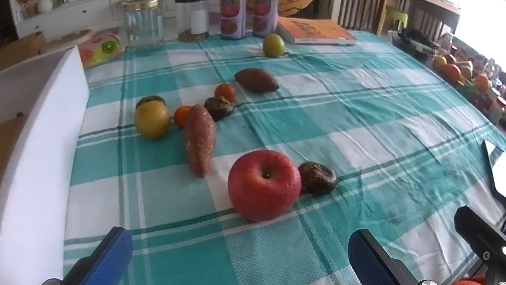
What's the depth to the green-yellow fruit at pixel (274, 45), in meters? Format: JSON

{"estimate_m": 0.52}

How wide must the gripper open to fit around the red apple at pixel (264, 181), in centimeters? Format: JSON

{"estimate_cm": 7}

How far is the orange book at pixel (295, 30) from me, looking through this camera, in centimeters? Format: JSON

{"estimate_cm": 62}

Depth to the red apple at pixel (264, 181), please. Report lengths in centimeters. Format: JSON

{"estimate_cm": 22}

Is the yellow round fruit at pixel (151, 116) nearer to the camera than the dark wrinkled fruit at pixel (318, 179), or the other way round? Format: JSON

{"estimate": "dark wrinkled fruit"}

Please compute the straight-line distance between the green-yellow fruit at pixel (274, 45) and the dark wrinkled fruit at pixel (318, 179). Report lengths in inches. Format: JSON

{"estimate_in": 14}

